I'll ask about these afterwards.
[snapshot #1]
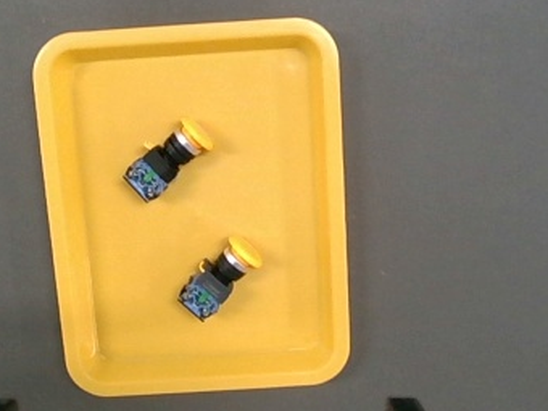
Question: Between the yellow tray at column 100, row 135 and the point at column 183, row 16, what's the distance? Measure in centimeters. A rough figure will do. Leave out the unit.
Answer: 13

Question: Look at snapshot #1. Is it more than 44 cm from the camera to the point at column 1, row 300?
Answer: Yes

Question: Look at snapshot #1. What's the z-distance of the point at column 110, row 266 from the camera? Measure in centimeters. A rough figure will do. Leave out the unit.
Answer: 59

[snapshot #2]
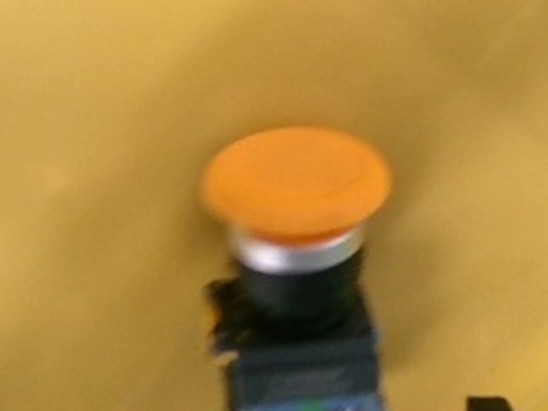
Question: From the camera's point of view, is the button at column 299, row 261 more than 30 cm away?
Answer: No

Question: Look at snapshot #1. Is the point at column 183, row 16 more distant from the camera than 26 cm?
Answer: Yes

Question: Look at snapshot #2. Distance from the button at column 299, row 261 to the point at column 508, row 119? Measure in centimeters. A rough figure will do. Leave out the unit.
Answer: 7

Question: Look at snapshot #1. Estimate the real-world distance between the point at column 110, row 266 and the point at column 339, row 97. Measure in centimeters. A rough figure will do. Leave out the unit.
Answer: 26

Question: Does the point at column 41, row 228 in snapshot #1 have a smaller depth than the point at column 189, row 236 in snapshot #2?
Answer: No

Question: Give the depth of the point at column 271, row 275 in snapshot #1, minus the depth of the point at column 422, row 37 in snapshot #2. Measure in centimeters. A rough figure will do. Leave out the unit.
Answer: 41

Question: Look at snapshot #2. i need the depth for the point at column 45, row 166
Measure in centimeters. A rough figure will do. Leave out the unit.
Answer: 19

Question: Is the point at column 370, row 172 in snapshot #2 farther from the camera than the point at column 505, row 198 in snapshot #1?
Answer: No

